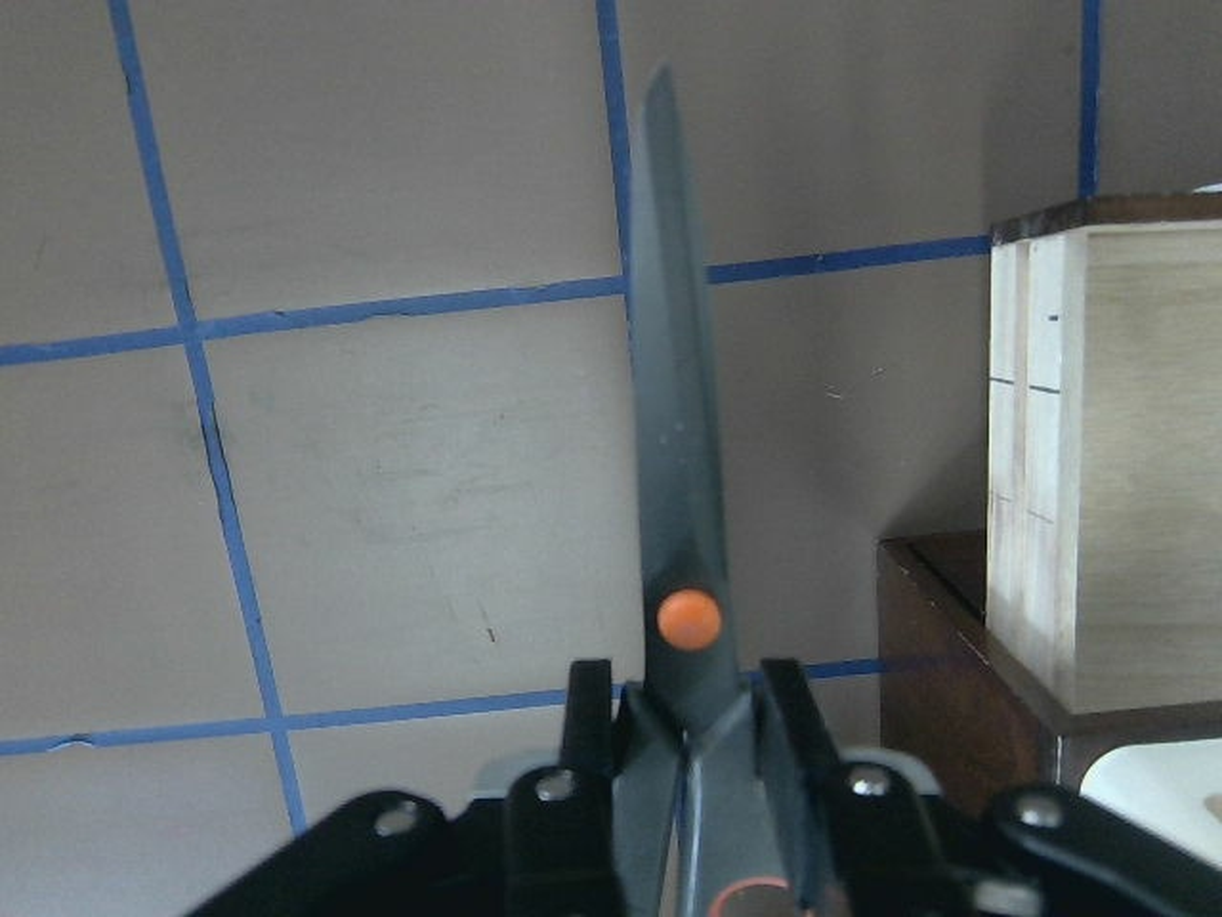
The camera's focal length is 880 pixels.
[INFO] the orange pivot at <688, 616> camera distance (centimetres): 14
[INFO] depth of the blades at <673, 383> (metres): 0.13
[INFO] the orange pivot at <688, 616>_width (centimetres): 1
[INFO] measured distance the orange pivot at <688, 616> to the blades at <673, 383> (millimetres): 38
